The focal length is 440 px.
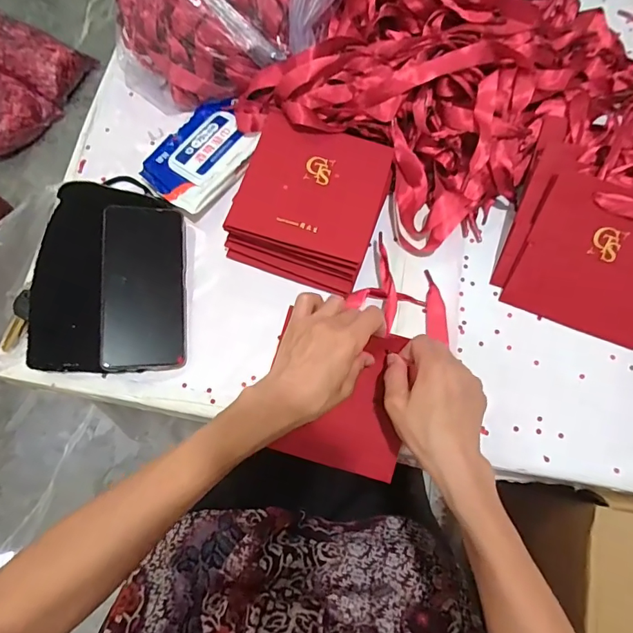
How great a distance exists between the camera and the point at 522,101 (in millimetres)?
453

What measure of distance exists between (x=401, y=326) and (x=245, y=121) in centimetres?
28.5

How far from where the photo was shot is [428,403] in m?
0.353

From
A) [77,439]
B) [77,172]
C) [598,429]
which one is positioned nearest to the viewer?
[598,429]

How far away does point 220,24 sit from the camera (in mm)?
456

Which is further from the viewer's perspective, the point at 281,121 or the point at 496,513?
the point at 281,121

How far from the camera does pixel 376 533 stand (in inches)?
21.34

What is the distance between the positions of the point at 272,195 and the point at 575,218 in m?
0.300

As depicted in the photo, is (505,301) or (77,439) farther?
(77,439)

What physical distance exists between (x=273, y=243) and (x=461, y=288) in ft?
0.670

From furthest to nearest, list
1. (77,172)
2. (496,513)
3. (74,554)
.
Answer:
1. (77,172)
2. (496,513)
3. (74,554)

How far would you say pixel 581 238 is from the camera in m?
0.434

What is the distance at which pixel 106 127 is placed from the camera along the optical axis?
1.698 feet

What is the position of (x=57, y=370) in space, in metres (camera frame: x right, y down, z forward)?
(-0.257, 0.053, 0.435)

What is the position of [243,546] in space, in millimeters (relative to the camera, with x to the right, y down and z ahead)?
(-78, 247, 471)

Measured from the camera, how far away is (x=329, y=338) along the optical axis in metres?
0.358

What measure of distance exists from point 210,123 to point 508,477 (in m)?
0.515

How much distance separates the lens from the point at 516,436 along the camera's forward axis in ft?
1.393

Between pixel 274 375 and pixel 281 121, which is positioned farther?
pixel 281 121

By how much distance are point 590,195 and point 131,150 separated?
1.632 ft

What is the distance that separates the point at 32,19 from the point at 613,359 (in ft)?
6.611

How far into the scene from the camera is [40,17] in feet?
5.083

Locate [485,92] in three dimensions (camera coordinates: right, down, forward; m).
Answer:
(0.171, -0.228, 0.447)
